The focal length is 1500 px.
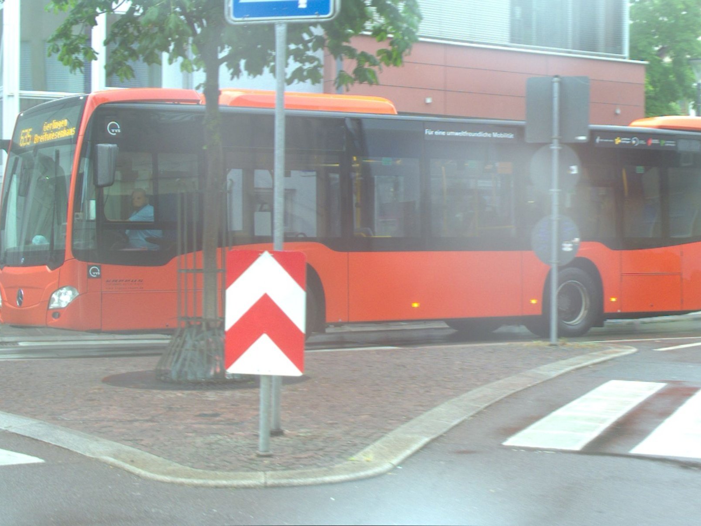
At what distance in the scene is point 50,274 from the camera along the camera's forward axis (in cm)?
1702

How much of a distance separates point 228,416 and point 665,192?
36.5ft

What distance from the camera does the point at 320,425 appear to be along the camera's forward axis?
10743mm

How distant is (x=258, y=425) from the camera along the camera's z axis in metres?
10.8

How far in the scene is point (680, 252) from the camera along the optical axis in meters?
20.8

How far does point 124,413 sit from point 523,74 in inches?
642

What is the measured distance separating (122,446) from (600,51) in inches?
845

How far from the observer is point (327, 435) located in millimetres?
9091

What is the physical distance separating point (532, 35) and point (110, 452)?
18821 millimetres

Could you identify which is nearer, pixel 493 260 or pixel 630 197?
pixel 493 260

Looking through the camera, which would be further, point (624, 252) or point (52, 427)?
point (624, 252)

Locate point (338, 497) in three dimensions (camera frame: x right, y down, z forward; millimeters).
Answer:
(-69, 1364, 8799)

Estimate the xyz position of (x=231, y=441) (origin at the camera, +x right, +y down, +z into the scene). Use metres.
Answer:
(-0.73, 1.09, 9.22)

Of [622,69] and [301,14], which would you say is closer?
[301,14]

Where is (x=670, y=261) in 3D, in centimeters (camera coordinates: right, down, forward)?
(440, -1, 2068)

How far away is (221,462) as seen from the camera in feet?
29.7

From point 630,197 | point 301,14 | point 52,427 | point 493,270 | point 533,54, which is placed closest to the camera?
point 301,14

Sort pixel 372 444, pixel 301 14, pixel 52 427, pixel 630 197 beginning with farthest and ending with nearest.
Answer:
pixel 630 197 → pixel 52 427 → pixel 301 14 → pixel 372 444

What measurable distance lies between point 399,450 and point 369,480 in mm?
384

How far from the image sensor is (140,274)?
1653 centimetres

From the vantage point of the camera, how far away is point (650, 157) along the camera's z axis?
2054cm

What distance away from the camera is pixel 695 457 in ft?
31.6

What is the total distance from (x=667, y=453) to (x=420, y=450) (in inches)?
70.6
